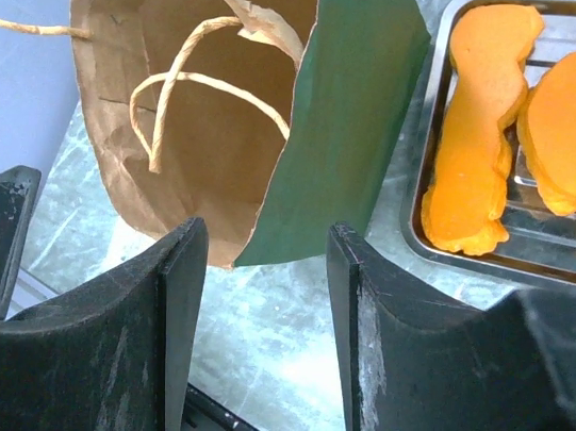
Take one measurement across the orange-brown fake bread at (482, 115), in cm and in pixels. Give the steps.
Physical span ≈ 21.6 cm
Opposite edges: (460, 250), (501, 4)
Span in pixels = √((501 - 460)² + (250 - 4)²) = 249 px
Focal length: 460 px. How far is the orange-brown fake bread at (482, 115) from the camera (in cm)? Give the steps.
Distance = focal length · physical span / span in pixels = 460 · 21.6 / 249 = 39.9 cm
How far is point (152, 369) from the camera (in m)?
0.094
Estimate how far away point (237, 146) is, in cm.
37.4
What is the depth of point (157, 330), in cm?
9.8
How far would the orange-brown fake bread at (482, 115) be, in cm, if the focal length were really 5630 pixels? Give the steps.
Distance = focal length · physical span / span in pixels = 5630 · 21.6 / 249 = 488.4 cm
